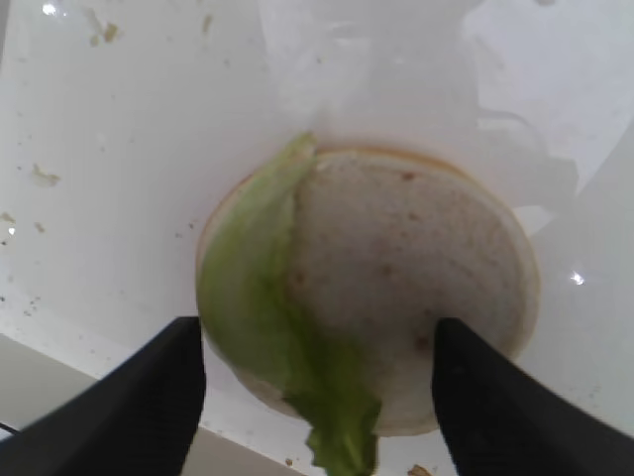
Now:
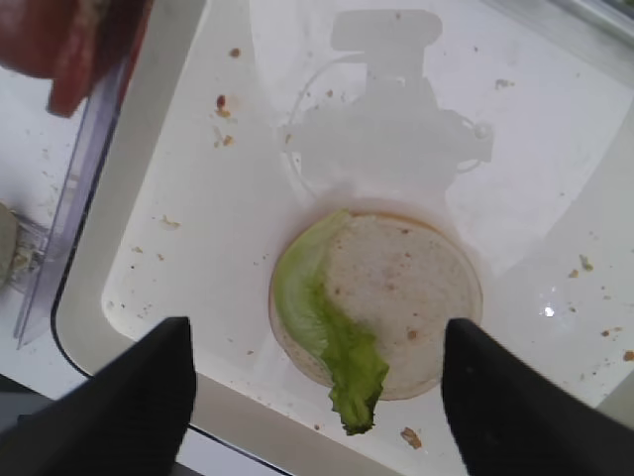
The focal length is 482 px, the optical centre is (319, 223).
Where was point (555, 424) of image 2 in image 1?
on the gripper
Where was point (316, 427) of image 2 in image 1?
[288, 463]
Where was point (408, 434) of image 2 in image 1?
[418, 474]
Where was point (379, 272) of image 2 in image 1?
[367, 245]
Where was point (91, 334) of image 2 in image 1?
out of view
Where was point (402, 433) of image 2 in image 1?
[410, 473]
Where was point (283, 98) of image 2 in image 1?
out of view
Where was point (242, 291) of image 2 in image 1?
[164, 277]
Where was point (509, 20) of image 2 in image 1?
out of view
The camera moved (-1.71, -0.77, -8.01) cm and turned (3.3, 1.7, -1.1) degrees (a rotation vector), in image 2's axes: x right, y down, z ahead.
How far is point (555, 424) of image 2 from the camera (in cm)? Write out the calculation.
In image 1: it moves with the camera, so can't triangulate
Depth ≈ 7.4 cm
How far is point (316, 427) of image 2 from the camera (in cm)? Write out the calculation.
In image 1: (288, 463)
Lens distortion: small
Corrected for the turn = (288, 463) rotated by (-3.3, -1.7, 1.1) degrees = (267, 499)
Shift in y = 499 - 427 = 72 px
Pixels from centre = 499 - 223 = 276 px
Depth = (focal length × move down - pixels from centre × move ahead) / shift = (482 × (-0.77) - 276 × (-8.01)) / 72 = (-371.14 - (-2210.76)) / 72 = 1839.62 / 72 = 25.6 cm
